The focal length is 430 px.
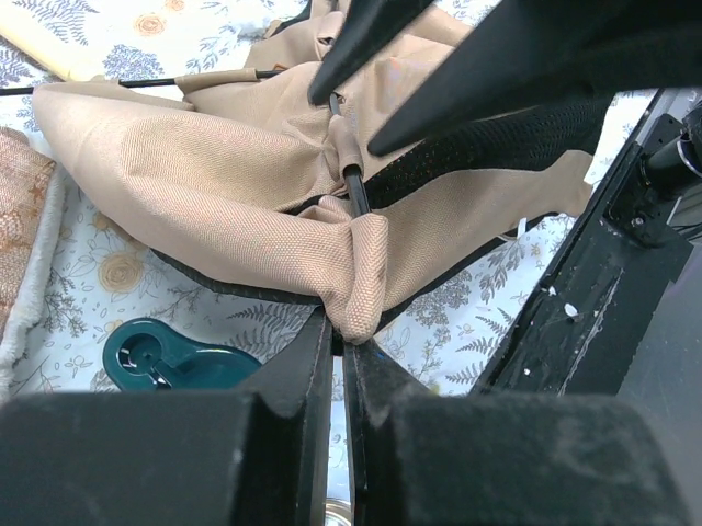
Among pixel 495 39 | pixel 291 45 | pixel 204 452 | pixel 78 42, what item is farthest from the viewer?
pixel 78 42

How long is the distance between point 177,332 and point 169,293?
0.054m

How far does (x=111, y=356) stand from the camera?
0.346 meters

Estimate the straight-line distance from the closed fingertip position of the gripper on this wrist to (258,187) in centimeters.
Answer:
7.5

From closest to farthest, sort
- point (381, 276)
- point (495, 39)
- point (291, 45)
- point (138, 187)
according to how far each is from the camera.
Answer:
1. point (381, 276)
2. point (495, 39)
3. point (138, 187)
4. point (291, 45)

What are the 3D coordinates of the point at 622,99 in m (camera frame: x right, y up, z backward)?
(0.378, 0.227, -0.574)

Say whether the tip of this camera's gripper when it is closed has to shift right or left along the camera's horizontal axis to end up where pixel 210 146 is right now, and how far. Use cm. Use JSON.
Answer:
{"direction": "left", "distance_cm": 5.7}

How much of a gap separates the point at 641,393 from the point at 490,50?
471 mm

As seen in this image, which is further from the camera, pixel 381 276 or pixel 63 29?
pixel 63 29

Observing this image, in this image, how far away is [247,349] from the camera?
40.2 cm

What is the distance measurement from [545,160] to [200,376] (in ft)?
1.045

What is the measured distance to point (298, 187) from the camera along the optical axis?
18.8 cm

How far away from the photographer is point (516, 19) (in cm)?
13.4

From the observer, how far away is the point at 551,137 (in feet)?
0.597

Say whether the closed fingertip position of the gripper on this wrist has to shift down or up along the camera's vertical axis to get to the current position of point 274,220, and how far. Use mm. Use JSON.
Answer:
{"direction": "up", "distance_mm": 32}

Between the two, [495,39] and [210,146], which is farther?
[210,146]

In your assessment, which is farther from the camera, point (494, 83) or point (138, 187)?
point (138, 187)

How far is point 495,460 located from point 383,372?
5.9 centimetres

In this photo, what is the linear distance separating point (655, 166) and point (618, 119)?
85 millimetres

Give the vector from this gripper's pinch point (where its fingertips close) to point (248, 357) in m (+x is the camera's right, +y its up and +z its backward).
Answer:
(-0.079, -0.059, -0.217)

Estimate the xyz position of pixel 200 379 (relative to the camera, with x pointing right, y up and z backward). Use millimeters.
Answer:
(-125, -99, -376)

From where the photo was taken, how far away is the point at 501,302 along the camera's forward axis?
0.460m

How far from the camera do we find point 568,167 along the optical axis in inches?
7.94

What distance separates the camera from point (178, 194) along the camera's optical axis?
0.161 m

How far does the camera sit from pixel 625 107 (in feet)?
1.872

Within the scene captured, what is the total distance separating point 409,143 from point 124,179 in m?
0.114

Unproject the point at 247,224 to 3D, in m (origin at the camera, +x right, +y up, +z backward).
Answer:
(-0.031, 0.014, -0.139)
